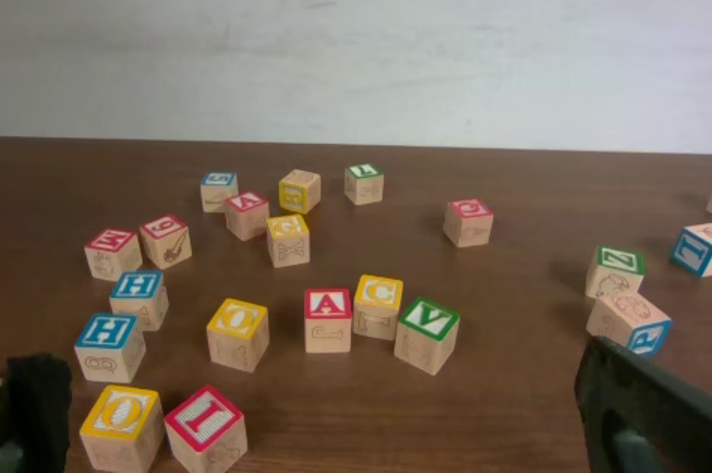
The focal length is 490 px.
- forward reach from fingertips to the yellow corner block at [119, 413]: 10.6 cm
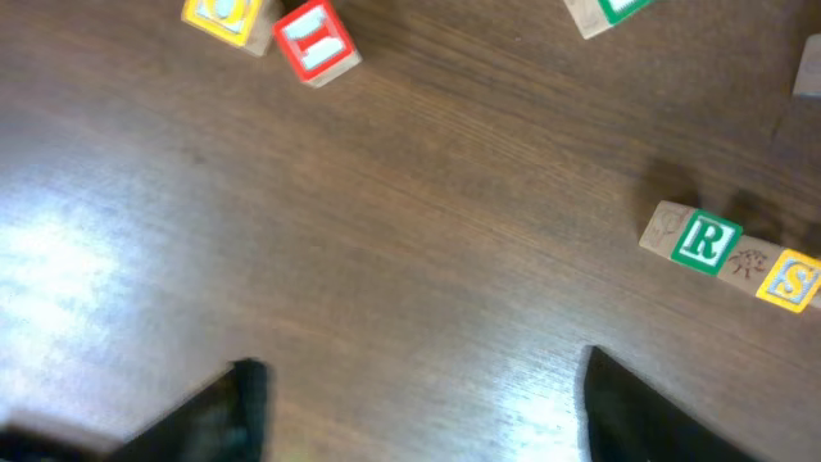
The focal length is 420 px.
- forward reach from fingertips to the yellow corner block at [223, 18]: 14.7 cm
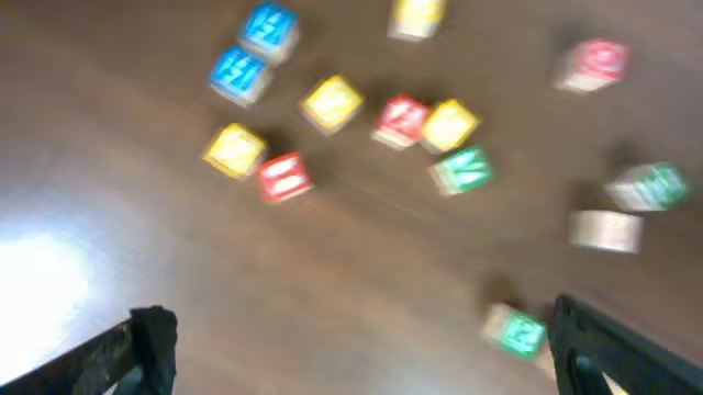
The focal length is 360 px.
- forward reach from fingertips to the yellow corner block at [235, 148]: 20.1 cm
